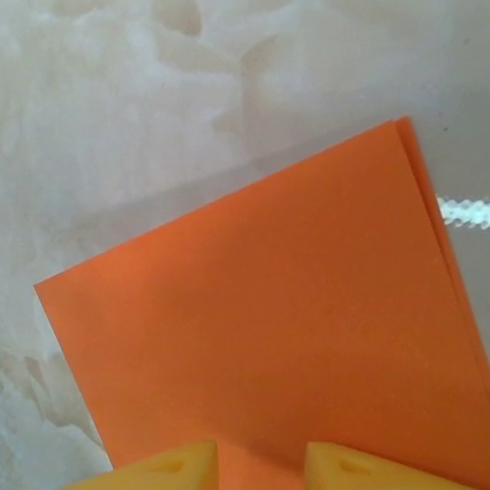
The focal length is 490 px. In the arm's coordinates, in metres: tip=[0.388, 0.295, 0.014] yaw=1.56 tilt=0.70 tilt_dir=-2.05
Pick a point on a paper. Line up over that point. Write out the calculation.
Paper: at (262, 452)
Where the gripper would land: (276, 455)
Offset right in the image ≈ -0.004 m
Offset up in the image ≈ -0.001 m
Image right, in the arm's axes = (cos(yaw), sin(yaw)) = (cos(1.56), sin(1.56)) = (0.011, 1.000)
Image up, in the arm's axes = (-sin(yaw), cos(yaw)) = (-1.000, 0.011)
Move = offset right · image right + offset up · image up = -0.004 · (0.011, 1.000) + (-0.001) · (-1.000, 0.011) = (0.001, -0.004) m
New position = tip + move = (0.388, 0.295) + (0.001, -0.004) = (0.389, 0.291) m
Distance to move = √(0.001² + (-0.004)²) = 0.004 m
Lined up already (within 0.02 m)? 0.004 < 0.02, so yes
